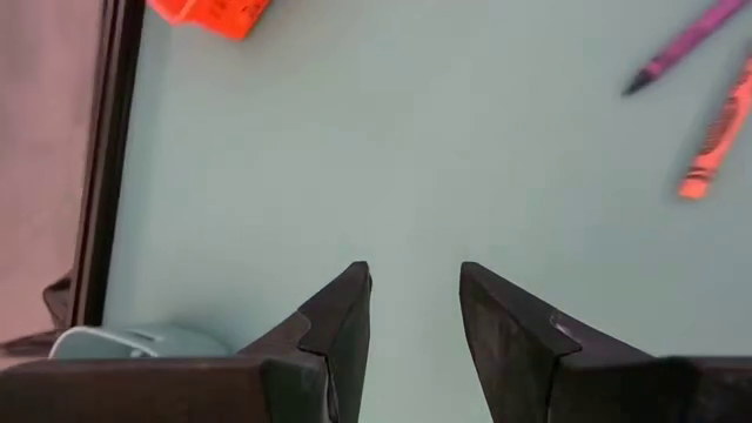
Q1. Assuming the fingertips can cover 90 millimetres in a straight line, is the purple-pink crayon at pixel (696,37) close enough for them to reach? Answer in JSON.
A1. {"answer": false}

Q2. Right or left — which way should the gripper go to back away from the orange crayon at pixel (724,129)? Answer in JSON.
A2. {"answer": "left"}

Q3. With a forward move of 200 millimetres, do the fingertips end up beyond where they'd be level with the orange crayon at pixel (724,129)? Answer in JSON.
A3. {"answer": true}

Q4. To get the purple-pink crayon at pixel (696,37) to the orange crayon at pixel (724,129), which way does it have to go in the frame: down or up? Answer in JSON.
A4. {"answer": "down"}

